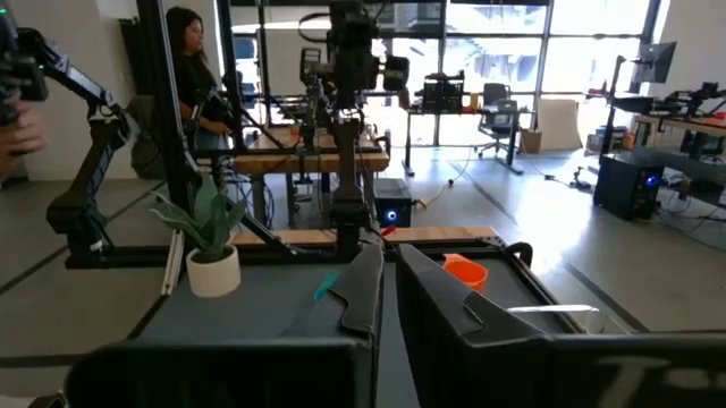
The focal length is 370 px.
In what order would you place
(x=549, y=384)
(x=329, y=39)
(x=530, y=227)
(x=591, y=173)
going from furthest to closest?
1. (x=591, y=173)
2. (x=530, y=227)
3. (x=329, y=39)
4. (x=549, y=384)

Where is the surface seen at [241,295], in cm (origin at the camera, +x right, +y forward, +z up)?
(-23.1, 69.9, -17.4)

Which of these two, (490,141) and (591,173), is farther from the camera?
(490,141)

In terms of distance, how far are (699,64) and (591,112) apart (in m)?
1.213

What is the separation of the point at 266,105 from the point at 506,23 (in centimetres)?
300.9

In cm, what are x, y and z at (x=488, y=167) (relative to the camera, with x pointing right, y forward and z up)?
(151.4, 442.6, 44.0)

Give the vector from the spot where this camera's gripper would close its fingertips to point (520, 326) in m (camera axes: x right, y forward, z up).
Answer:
(0.016, -0.047, -0.002)

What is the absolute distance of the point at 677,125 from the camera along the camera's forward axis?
2.792 metres

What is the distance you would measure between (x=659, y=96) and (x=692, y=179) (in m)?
0.972

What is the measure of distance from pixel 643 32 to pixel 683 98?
62.47 inches

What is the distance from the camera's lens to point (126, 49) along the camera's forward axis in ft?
11.208

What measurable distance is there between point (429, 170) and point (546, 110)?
5.609 ft

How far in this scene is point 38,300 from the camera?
6.456ft

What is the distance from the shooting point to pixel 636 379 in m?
0.036

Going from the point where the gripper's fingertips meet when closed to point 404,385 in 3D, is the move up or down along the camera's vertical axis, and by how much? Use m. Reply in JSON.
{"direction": "down", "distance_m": 0.234}

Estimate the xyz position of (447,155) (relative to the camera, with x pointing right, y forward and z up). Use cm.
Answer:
(111.0, 481.7, 62.7)

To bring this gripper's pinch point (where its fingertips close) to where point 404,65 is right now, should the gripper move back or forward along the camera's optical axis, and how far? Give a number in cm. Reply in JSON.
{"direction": "forward", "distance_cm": 51.0}

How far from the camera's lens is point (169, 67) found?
0.675 m

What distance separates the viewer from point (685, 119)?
2.833m

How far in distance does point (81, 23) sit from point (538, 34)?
4.679m

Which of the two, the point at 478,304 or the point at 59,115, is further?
the point at 59,115

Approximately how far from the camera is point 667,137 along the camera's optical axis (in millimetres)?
3311

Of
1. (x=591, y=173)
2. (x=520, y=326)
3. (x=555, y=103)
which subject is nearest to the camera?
(x=520, y=326)

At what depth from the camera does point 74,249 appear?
78.0 centimetres

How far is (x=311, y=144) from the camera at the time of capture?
71.05 inches

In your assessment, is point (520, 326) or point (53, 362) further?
point (53, 362)

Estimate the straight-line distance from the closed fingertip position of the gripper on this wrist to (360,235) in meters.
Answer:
0.742
